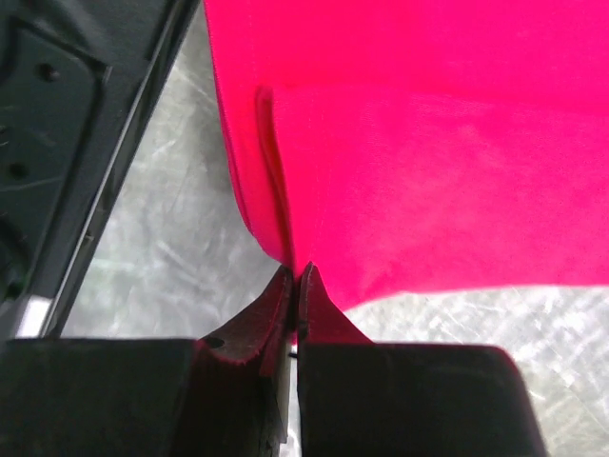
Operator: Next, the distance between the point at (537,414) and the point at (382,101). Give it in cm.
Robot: 31.7
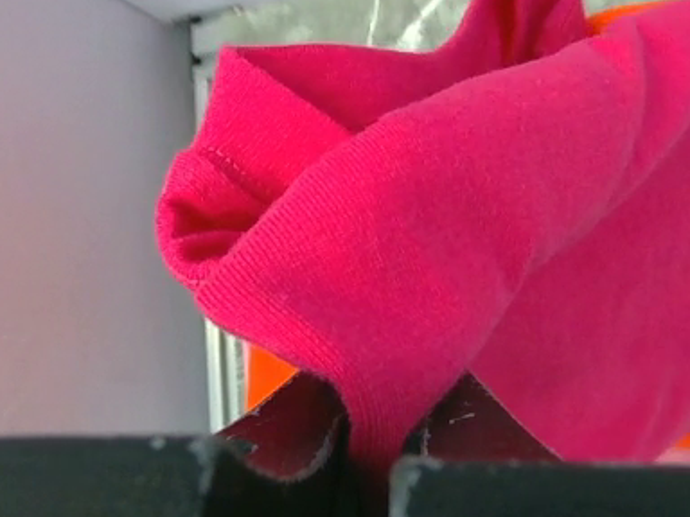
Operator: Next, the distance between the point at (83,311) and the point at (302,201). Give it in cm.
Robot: 36.0
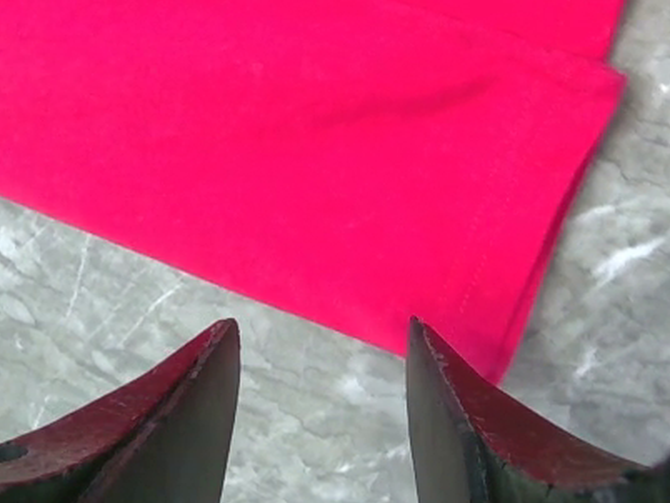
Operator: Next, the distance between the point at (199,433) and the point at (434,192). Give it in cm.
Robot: 11.1
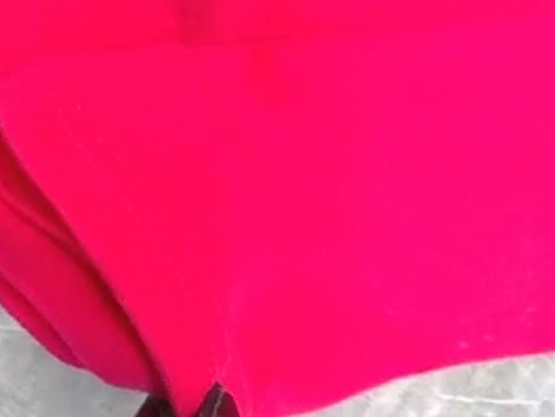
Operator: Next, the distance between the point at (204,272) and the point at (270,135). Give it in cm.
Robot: 3.8
